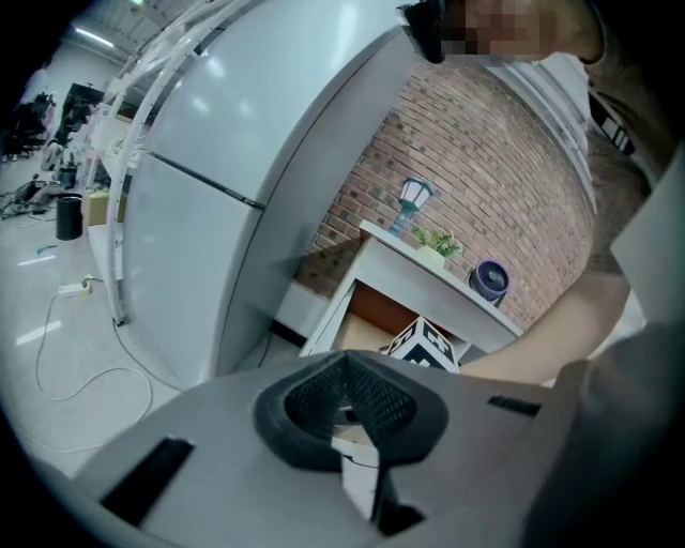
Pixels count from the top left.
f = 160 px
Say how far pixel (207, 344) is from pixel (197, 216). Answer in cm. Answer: 28.2 cm
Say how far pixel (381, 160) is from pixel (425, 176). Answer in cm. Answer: 23.6 cm
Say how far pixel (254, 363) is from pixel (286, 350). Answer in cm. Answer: 19.1 cm
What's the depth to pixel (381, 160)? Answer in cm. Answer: 69.4 cm
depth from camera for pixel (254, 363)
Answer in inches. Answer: 27.3 in
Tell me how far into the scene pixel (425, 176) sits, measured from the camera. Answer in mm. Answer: 691 mm
